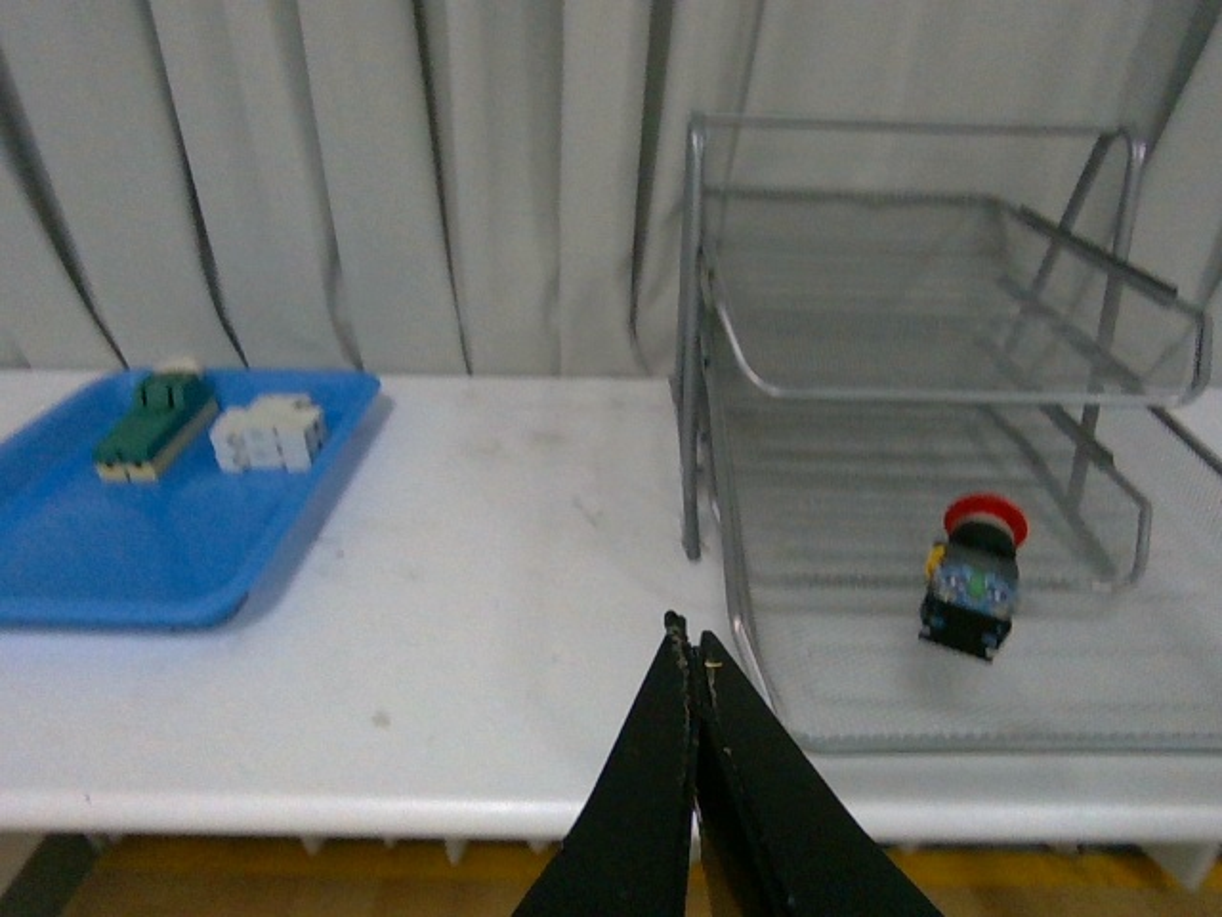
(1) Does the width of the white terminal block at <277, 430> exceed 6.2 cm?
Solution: yes
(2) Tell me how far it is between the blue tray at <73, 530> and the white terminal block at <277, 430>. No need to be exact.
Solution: 15 cm
